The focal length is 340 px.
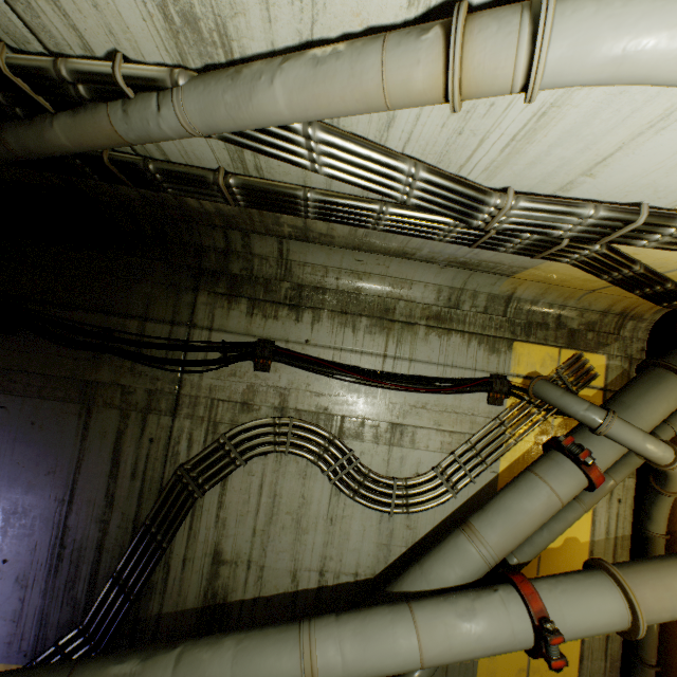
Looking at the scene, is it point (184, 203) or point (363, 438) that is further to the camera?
point (363, 438)

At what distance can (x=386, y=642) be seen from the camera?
2975mm

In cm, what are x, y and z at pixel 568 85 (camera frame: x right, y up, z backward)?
(80, 88, -117)

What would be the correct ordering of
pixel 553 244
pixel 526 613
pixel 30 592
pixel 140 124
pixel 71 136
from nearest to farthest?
pixel 140 124, pixel 71 136, pixel 553 244, pixel 526 613, pixel 30 592

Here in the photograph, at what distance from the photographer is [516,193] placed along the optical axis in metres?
2.33

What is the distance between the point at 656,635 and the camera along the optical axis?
4.10m

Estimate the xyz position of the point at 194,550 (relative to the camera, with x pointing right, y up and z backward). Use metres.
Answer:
(-1.71, -2.52, -4.02)

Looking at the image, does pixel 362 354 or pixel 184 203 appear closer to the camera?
pixel 184 203

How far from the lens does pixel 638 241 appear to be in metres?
2.49

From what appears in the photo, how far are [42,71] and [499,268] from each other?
13.1 feet

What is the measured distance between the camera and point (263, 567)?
13.3 feet

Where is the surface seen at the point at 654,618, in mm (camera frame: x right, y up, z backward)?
(2928, -2594, -3139)

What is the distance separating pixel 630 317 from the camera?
452cm

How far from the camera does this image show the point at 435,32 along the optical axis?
1.18 m

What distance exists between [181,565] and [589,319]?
19.7 feet

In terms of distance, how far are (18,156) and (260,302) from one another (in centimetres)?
243

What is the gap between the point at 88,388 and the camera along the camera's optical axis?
404 centimetres

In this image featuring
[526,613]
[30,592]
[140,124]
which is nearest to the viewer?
[140,124]

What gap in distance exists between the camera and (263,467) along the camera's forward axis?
13.6 feet

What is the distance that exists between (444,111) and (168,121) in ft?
4.58

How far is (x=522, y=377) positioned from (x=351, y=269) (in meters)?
2.64

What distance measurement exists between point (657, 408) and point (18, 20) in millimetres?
5938
